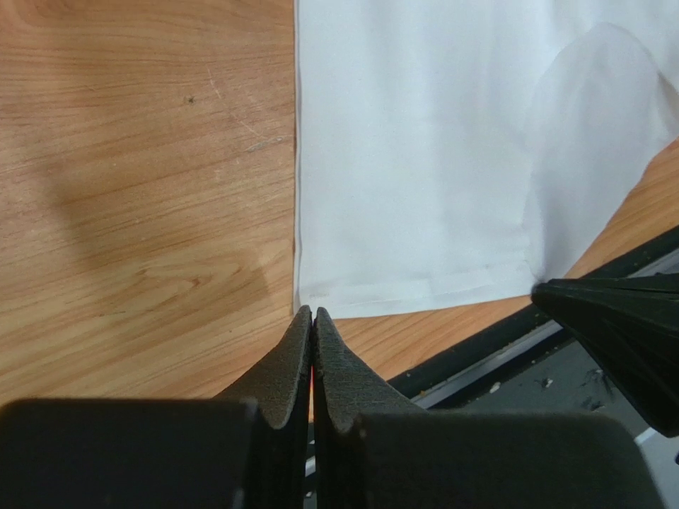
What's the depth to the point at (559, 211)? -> 23.3 cm or so.
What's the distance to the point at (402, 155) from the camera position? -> That's 17.9 cm.
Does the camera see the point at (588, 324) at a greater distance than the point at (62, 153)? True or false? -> True.
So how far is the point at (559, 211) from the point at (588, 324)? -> Roughly 5.7 cm.
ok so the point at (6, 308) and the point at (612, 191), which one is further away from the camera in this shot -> The point at (612, 191), by depth.
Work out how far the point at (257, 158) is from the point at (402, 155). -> Estimated: 5.8 cm.
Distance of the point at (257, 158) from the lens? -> Roughly 15.3 cm.
